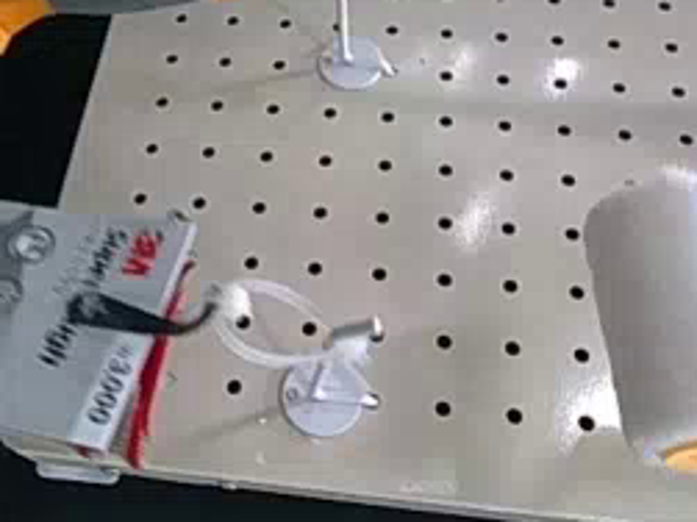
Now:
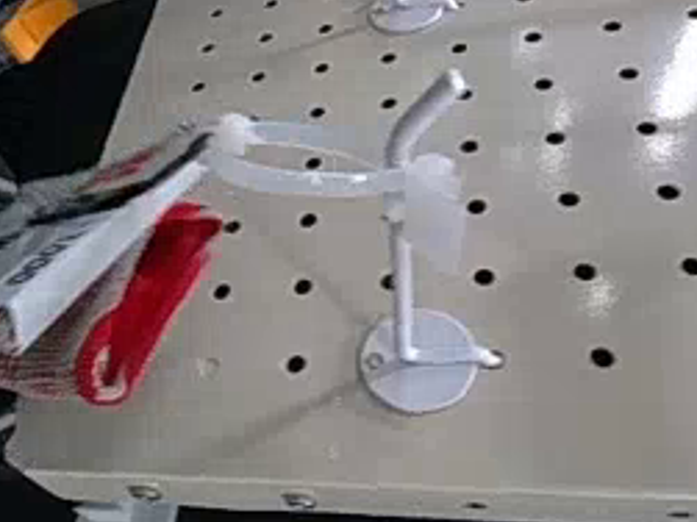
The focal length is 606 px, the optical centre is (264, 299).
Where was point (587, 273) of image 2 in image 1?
[446, 343]
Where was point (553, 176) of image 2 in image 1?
[438, 257]
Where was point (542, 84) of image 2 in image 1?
[445, 170]
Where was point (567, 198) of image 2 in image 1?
[444, 278]
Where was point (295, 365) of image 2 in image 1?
[233, 387]
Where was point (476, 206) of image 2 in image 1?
[379, 274]
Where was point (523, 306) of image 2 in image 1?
[399, 362]
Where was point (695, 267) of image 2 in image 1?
[514, 349]
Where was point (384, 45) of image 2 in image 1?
[328, 98]
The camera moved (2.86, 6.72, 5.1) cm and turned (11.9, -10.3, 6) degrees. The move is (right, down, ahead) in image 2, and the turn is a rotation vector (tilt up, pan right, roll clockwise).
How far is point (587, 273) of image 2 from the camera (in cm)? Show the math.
Same point in image 1: (446, 343)
Lens distortion: small
Without the rotation = (446, 343) rotated by (-11.9, 10.3, -6) degrees = (594, 454)
Parallax in y = 454 - 273 = 181 px
Pixels from centre = 454 - 299 = 155 px
Depth = (focal length × move down - pixels from centre × move ahead) / parallax = (606 × 6.72 - 155 × 5.1) / 181 = (4072.32 - 790.5) / 181 = 3281.82 / 181 = 18.1 cm
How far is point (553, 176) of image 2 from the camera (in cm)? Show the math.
Same point in image 1: (438, 257)
Lens distortion: small
Without the rotation = (438, 257) rotated by (-11.9, 10.3, -6) degrees = (566, 360)
Parallax in y = 360 - 176 = 184 px
Pixels from centre = 360 - 299 = 61 px
Depth = (focal length × move down - pixels from centre × move ahead) / parallax = (606 × 6.72 - 61 × 5.1) / 184 = (4072.32 - 311.1) / 184 = 3761.22 / 184 = 20.4 cm
